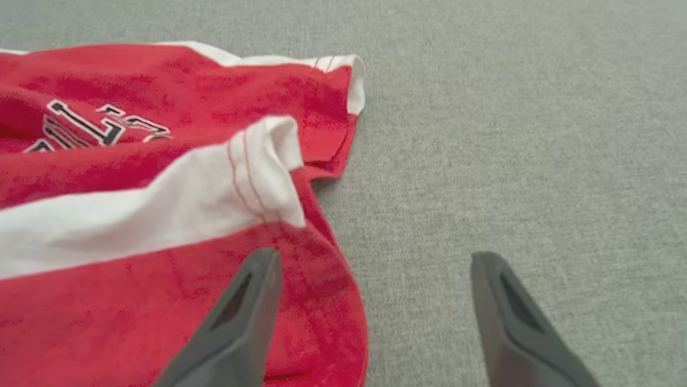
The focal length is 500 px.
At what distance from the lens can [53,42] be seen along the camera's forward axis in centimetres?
26.8

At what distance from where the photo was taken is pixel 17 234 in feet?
0.42

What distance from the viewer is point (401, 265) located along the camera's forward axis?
0.541 ft

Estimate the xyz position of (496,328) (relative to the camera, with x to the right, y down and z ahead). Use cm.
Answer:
(2.7, 2.4, 8.5)

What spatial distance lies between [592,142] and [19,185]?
0.709 ft

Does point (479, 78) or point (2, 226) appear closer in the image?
point (2, 226)

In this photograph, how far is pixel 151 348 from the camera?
131mm

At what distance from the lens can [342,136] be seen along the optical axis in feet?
0.66

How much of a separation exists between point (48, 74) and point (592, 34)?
0.28m

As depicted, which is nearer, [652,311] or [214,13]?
[652,311]

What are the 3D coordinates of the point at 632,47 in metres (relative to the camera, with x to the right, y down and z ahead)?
(0.161, -0.081, 0.275)

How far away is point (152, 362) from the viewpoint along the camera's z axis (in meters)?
0.13

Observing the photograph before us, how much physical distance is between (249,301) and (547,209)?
0.13 meters

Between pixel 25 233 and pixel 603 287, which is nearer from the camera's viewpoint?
pixel 25 233

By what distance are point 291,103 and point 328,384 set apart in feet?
0.38

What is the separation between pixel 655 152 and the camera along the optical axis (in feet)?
0.68

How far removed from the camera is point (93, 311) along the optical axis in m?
0.13

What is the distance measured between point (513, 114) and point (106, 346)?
18.5 cm

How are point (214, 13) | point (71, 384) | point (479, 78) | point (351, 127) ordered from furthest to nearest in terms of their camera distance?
point (214, 13), point (479, 78), point (351, 127), point (71, 384)

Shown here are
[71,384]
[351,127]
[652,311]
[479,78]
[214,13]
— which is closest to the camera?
[71,384]

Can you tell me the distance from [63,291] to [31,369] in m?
0.02

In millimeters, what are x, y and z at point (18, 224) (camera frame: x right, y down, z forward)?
(-84, 8, 129)

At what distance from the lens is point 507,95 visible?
0.23 meters
